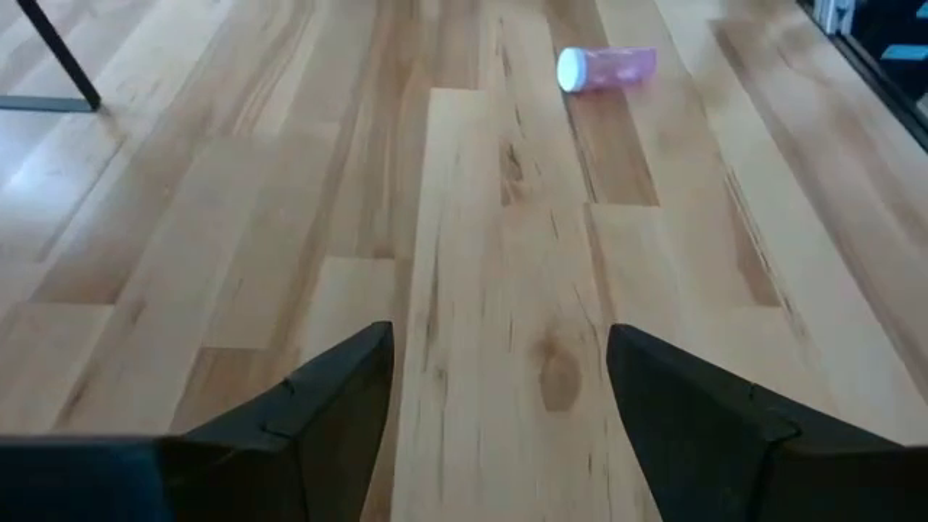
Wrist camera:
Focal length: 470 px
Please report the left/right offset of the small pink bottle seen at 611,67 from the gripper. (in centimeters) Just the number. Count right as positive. 8.4
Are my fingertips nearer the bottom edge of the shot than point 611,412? no
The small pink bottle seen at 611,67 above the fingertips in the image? yes
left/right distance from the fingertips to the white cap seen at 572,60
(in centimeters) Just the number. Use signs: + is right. 5.7
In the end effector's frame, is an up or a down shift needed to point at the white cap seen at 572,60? up
